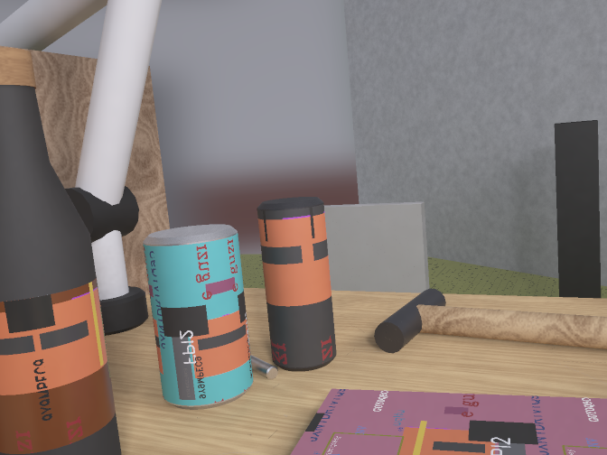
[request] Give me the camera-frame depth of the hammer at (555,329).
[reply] Around 44.1 cm
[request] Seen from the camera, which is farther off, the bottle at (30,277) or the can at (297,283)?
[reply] The can
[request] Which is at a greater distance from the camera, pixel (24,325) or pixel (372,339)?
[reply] Pixel (372,339)
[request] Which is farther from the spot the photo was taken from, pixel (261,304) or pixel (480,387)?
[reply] Pixel (261,304)
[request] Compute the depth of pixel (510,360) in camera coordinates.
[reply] Around 43.2 cm
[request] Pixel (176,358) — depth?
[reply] Around 39.7 cm
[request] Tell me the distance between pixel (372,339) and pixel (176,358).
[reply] Around 18.6 cm
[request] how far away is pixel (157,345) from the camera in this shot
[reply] Around 41.0 cm
